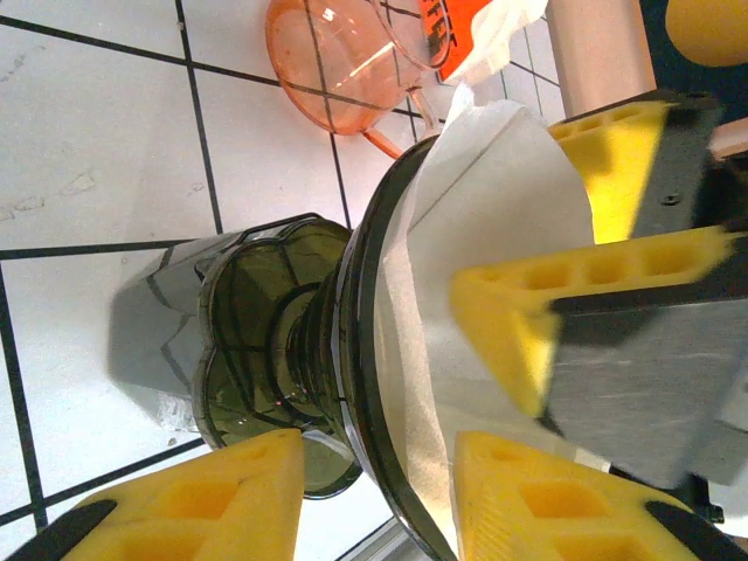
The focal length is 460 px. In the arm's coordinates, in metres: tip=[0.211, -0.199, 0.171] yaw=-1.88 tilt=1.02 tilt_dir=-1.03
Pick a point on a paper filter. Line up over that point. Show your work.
Paper filter: at (491, 175)
Going straight down, the gripper lands at: (218, 433)
Offset right in the picture ≈ 0.025 m
Offset up in the picture ≈ 0.065 m
Picture right, in the arm's axes = (cos(yaw), sin(yaw)) = (cos(-1.88), sin(-1.88)) = (-0.304, -0.953)
Picture up, in the arm's axes = (-sin(yaw), cos(yaw)) = (0.953, -0.304)
Move = offset right × picture right + offset up × picture up = 0.025 × (-0.304, -0.953) + 0.065 × (0.953, -0.304) = (0.054, -0.044) m
New position = tip + move = (0.211, -0.199) + (0.054, -0.044) = (0.265, -0.243) m
Distance to move = √(0.054² + (-0.044)²) = 0.070 m
Lined up before moving (within 0.02 m)? 0.070 ≥ 0.02, so no
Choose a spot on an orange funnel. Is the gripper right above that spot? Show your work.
Orange funnel: at (333, 59)
Going straight down, the gripper lands at: (218, 433)
Offset right in the picture ≈ 0.117 m
Offset up in the picture ≈ 0.248 m
Picture right, in the arm's axes = (cos(yaw), sin(yaw)) = (cos(-1.88), sin(-1.88)) = (-0.304, -0.953)
Picture up, in the arm's axes = (-sin(yaw), cos(yaw)) = (0.953, -0.304)
Move = offset right × picture right + offset up × picture up = 0.117 × (-0.304, -0.953) + 0.248 × (0.953, -0.304) = (0.201, -0.187) m
New position = tip + move = (0.211, -0.199) + (0.201, -0.187) = (0.412, -0.386) m
Distance to move = √(0.201² + (-0.187)²) = 0.275 m
Lined up (within 0.02 m)? 0.275 ≥ 0.02, so no
